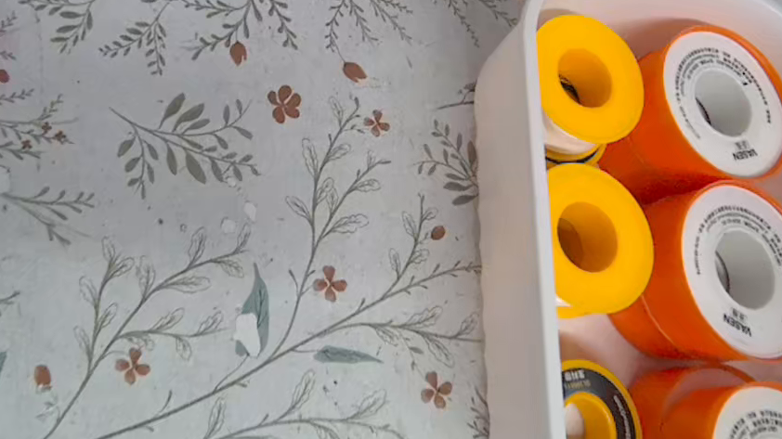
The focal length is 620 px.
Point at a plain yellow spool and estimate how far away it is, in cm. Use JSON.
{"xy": [603, 253], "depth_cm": 26.4}
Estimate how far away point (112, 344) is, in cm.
24.1
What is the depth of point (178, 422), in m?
0.24
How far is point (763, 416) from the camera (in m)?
0.24
